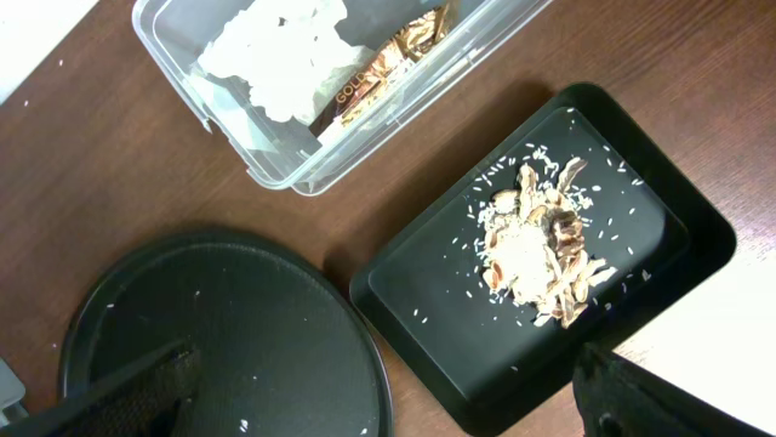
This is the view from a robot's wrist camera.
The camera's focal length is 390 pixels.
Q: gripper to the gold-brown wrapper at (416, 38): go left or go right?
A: Right.
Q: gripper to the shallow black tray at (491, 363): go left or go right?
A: Right.
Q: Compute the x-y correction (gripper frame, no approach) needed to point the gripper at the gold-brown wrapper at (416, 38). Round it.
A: 1 inch to the right and 3 inches up.
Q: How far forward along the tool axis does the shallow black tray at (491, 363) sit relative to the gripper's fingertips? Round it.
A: 8 inches.
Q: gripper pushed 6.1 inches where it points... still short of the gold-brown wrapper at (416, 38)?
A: Yes.
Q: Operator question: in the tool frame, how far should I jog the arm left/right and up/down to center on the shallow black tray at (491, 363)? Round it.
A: 4 inches to the right and 8 inches down.
